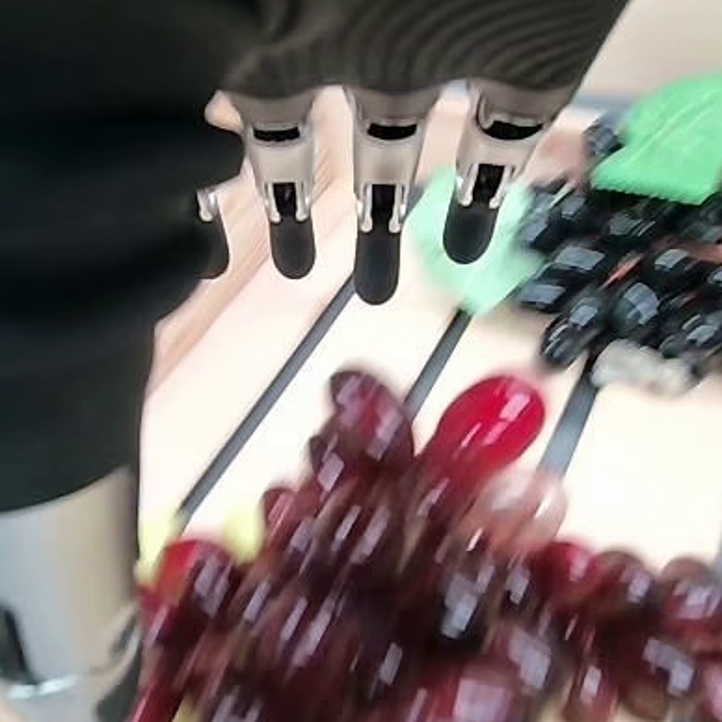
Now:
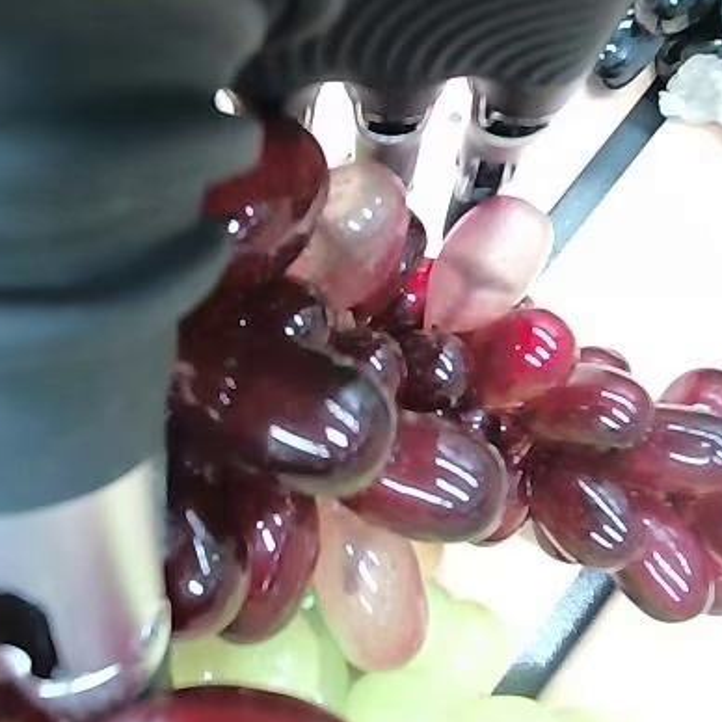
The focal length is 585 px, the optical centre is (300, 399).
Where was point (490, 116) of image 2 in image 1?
on the gripper
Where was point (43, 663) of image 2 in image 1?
on the gripper
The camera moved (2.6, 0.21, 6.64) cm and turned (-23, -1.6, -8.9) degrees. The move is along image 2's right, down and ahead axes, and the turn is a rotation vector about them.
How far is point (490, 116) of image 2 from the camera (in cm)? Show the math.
Same point in image 1: it moves with the camera, so can't triangulate
Depth ≈ 10.2 cm
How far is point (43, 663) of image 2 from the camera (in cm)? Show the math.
Same point in image 1: it moves with the camera, so can't triangulate
Depth ≈ 6.9 cm
